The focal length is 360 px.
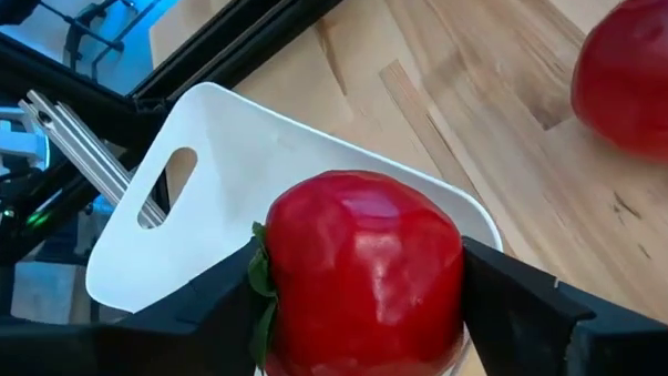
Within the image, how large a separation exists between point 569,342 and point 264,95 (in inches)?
11.01

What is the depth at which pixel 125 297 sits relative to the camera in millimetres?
207

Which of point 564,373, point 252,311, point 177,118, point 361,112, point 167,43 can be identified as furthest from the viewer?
point 167,43

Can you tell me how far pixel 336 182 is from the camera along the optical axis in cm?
9.2

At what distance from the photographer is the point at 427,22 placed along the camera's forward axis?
0.241 m

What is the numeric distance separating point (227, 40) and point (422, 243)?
0.301 m

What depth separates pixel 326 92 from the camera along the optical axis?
267 mm

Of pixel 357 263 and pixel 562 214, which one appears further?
pixel 562 214

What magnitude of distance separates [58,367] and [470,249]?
87 millimetres

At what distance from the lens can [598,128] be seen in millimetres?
143

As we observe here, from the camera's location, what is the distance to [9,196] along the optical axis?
1.303 ft

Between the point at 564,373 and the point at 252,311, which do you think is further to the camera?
the point at 252,311

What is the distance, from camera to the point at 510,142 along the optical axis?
19.1 cm

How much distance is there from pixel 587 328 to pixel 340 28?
27.0cm

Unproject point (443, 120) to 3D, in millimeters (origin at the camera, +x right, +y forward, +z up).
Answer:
(65, 213, 40)

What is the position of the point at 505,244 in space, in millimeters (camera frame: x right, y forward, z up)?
(85, 176, -28)

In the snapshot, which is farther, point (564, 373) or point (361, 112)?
point (361, 112)

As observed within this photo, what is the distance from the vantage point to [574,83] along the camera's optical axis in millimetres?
148

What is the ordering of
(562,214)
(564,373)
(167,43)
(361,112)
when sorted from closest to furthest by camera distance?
(564,373)
(562,214)
(361,112)
(167,43)

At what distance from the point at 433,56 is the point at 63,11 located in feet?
9.916

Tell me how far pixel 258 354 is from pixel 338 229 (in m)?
0.037

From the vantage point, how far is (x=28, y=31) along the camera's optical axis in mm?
2344

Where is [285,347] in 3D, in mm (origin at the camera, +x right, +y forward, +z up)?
(-12, 85, -38)
